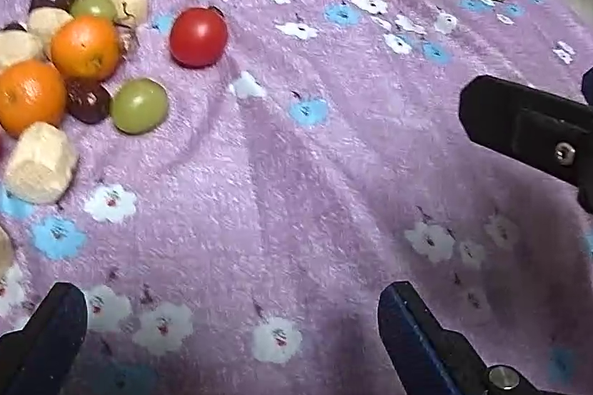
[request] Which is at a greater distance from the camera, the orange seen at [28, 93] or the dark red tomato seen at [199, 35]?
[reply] The dark red tomato
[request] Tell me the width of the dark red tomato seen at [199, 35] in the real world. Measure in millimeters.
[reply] ~31 mm
